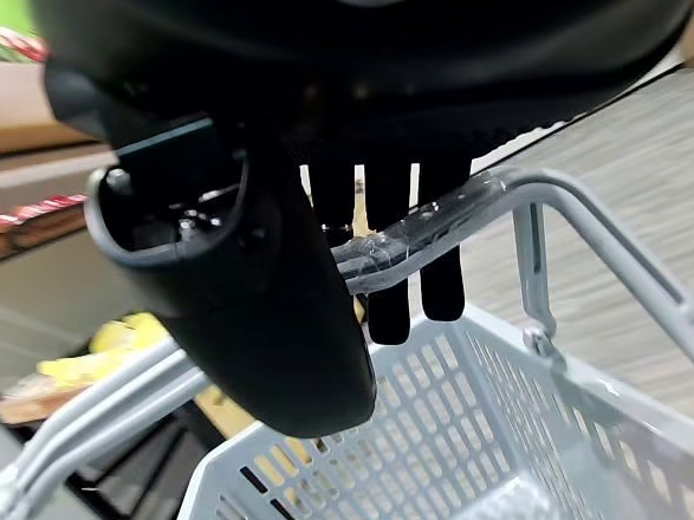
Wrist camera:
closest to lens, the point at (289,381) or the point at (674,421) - the point at (289,381)
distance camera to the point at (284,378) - 0.070 m
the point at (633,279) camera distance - 0.107 m
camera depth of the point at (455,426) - 0.318 m
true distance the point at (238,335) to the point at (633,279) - 0.117 m
